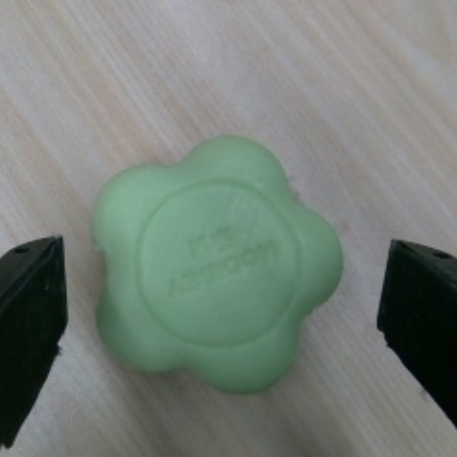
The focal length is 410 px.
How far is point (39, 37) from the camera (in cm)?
13.2
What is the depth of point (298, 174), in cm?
13.5
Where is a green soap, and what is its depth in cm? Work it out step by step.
Location: (223, 256)
Edge pixels: (218, 138), (218, 387)
Size in the image = 387 - 138 = 249 px
True size ≈ 6.1 cm
Depth = focal length * true size / size in the image = 410 * 6.1 / 249 = 10.0 cm
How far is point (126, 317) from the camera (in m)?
0.10
